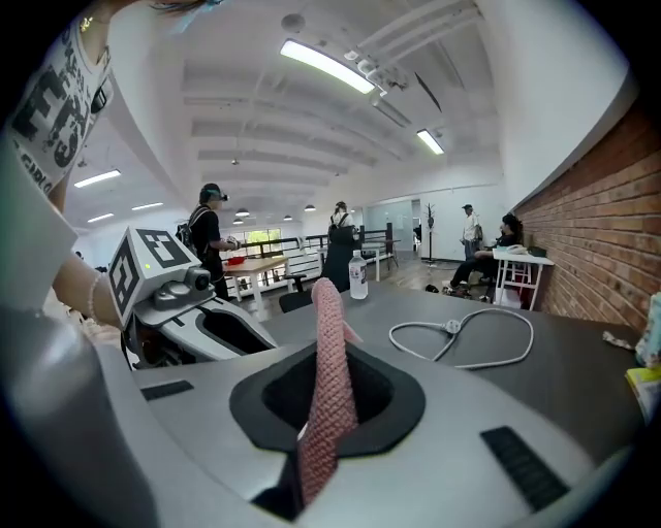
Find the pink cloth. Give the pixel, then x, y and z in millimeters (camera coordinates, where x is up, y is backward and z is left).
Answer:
(327, 360), at (-54, -77, 3)

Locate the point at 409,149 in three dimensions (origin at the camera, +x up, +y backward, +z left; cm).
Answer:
(347.0, -386.6, -235.7)

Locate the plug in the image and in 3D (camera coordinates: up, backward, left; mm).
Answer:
(451, 327), at (-167, -322, -303)

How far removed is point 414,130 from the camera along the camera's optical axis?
7.739 ft

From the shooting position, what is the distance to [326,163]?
482.4 centimetres

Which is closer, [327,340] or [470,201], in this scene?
[327,340]

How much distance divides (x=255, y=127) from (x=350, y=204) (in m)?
4.00

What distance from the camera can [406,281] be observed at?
323.0 cm

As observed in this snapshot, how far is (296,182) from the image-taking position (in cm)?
512.4

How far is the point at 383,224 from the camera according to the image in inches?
216.46

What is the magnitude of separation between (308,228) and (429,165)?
4.46 m

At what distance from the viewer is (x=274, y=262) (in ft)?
5.87

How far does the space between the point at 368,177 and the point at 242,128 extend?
436.5cm

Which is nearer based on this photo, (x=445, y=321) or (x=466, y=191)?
(x=445, y=321)

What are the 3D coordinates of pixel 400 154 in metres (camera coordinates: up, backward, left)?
(3.311, -3.991, -2.072)

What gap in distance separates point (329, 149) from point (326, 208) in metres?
2.08

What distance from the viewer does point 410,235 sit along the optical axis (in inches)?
202.29

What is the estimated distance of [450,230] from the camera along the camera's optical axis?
3.94 m

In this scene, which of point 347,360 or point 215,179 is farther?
point 215,179
